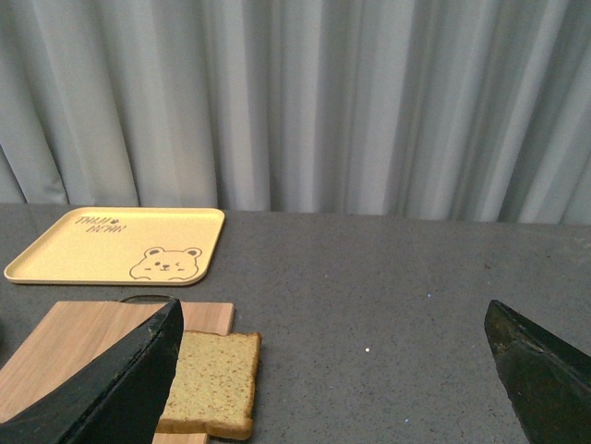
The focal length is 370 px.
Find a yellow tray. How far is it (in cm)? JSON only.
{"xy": [95, 245], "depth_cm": 64.5}
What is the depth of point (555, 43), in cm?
58.8
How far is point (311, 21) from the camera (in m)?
0.599
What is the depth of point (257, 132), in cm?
69.4
